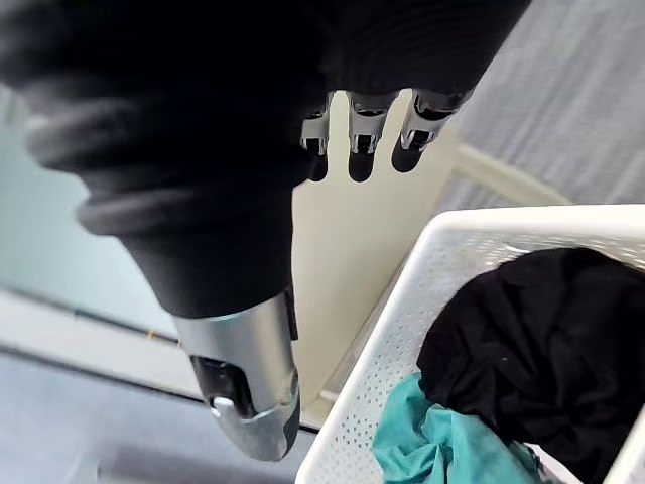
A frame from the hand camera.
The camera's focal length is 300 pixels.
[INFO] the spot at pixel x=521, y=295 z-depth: 0.24 m
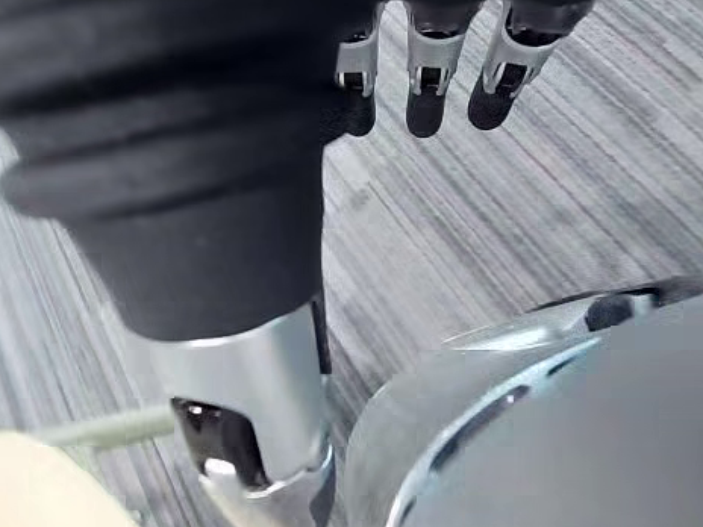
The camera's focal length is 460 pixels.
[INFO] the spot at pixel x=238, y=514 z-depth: 0.07 m
